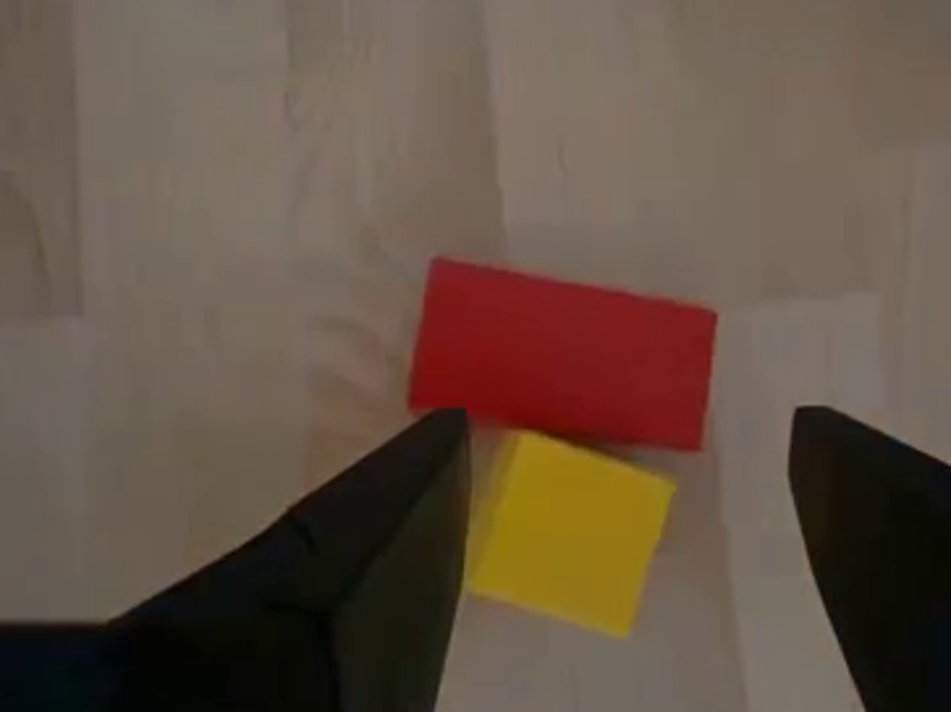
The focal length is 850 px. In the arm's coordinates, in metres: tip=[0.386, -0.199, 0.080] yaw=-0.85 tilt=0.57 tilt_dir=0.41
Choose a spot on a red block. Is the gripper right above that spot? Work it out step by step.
Red block: at (564, 354)
Where the gripper would land: (564, 454)
Error right in the image ~ 0.003 m
Error up in the image ~ 0.020 m
Image right, in the arm's axes = (cos(yaw), sin(yaw)) = (cos(-0.85), sin(-0.85)) = (0.660, -0.751)
Image up, in the arm's axes = (-sin(yaw), cos(yaw)) = (0.751, 0.660)
Move = error right * image right + error up * image up = 0.003 * (0.660, -0.751) + 0.020 * (0.751, 0.660) = (0.017, 0.011) m
New position = tip + move = (0.386, -0.199) + (0.017, 0.011) = (0.403, -0.188) m
Length of the move = sqrt(0.017**2 + 0.011**2) = 0.02025 m
Lined up (within 0.02 m)? 0.02025 >= 0.02, so no
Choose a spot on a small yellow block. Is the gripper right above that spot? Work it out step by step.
Small yellow block: at (569, 530)
Where the gripper would land: (564, 454)
Error right in the image ~ 0.001 m
Error up in the image ~ -0.013 m
Image right, in the arm's axes = (cos(yaw), sin(yaw)) = (cos(-0.85), sin(-0.85)) = (0.660, -0.751)
Image up, in the arm's axes = (-sin(yaw), cos(yaw)) = (0.751, 0.660)
Move = error right * image right + error up * image up = 0.001 * (0.660, -0.751) + (-0.013) * (0.751, 0.660) = (-0.009, -0.009) m
New position = tip + move = (0.386, -0.199) + (-0.009, -0.009) = (0.377, -0.208) m
Length of the move = sqrt((-0.009)**2 + (-0.009)**2) = 0.013 m
Lined up (within 0.02 m)? 0.013 < 0.02, so yes
